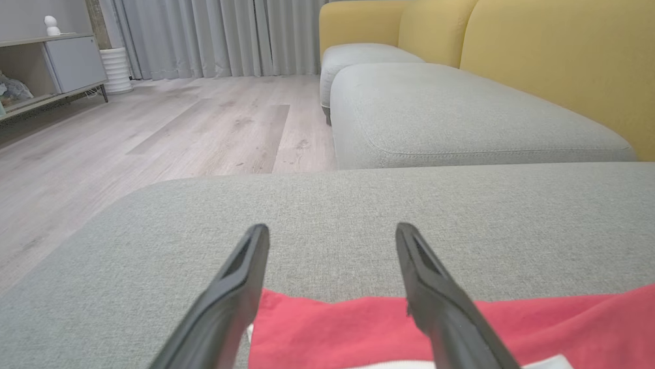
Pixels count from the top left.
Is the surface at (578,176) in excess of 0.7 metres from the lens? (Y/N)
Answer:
N
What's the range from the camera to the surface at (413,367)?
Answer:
14.2 centimetres
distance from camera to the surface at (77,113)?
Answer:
225.4 centimetres
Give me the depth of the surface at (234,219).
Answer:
31.3 centimetres
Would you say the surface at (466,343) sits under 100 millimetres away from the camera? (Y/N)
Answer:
Y
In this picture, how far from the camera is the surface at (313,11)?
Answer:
333.4 centimetres
